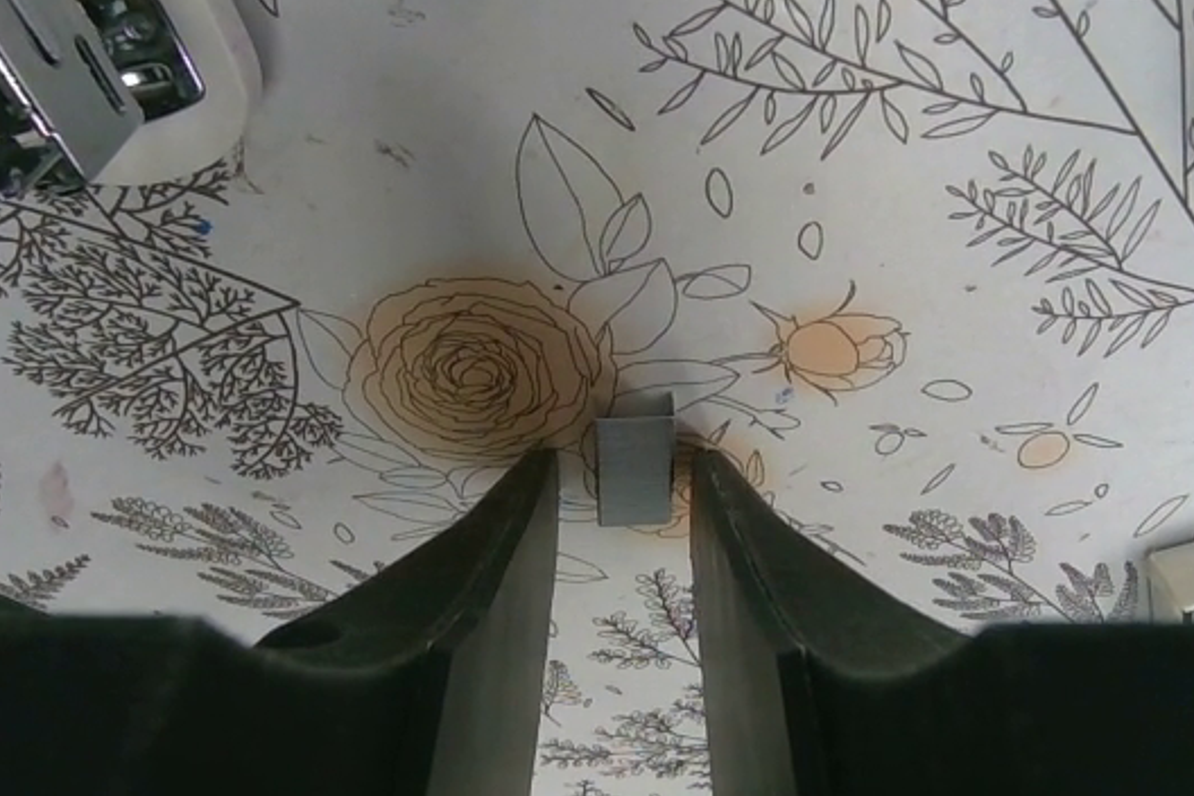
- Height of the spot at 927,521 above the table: 0.000 meters
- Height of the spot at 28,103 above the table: 0.032 meters
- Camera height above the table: 0.104 meters
